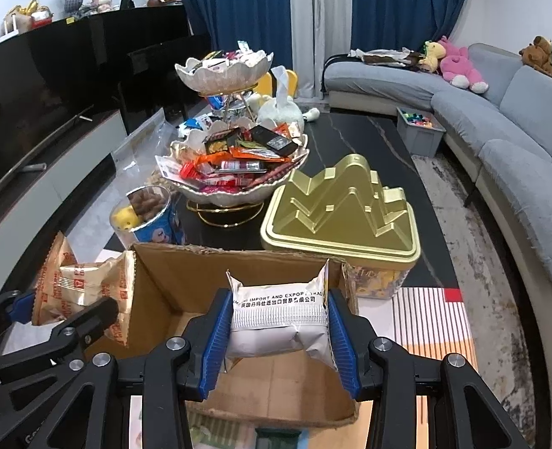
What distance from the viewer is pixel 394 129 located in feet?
2.585

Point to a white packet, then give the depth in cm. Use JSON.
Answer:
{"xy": [279, 318], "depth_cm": 10.0}

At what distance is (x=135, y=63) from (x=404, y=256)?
65.35 inches

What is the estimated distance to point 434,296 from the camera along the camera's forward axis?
34.7 cm

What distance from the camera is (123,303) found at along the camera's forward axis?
0.143 metres

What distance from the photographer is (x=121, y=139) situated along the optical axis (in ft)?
4.622

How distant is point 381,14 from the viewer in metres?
1.634

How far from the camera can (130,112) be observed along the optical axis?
1425 mm

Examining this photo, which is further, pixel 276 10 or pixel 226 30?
pixel 226 30

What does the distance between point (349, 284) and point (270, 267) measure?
0.246ft

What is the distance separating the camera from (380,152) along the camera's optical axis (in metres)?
0.671

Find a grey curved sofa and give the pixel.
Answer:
[536,153]

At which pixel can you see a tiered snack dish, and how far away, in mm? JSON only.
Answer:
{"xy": [229, 153], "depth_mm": 432}

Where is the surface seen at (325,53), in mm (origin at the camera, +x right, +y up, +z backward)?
(461, 1586, -2010)

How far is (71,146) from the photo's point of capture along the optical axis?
1.019 meters

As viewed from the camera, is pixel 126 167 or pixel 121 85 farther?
pixel 121 85

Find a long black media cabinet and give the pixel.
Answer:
[43,94]

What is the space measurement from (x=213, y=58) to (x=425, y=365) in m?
0.551

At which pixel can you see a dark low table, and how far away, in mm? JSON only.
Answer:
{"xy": [359, 136], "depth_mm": 738}

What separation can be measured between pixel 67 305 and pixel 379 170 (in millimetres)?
648

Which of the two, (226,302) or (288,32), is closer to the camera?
(226,302)

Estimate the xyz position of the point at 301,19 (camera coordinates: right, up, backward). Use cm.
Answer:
(22.1, 181.9, -177.5)
